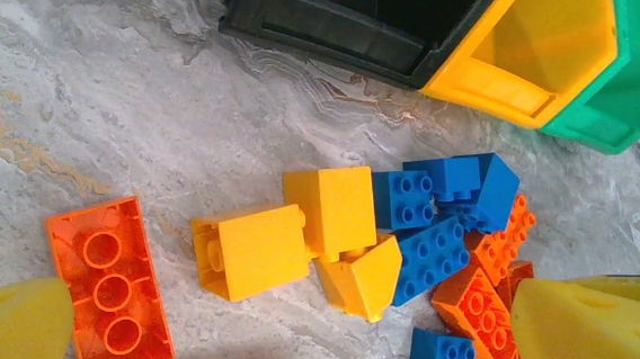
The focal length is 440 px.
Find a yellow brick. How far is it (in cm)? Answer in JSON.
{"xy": [250, 252], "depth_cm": 17.8}
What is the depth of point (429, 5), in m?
0.236
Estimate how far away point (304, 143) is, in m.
0.236
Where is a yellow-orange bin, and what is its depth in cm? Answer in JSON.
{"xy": [563, 41], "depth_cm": 29.2}
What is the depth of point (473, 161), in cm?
26.1
